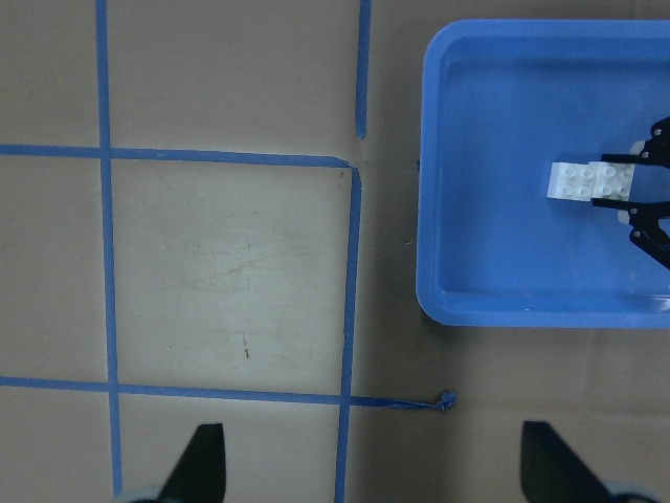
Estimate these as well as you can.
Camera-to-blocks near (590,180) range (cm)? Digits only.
43.2
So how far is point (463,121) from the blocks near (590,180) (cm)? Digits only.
12.5
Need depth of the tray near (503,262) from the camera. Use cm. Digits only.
46.8
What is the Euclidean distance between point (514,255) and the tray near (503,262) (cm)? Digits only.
1.3
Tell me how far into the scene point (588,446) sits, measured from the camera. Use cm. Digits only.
50.0
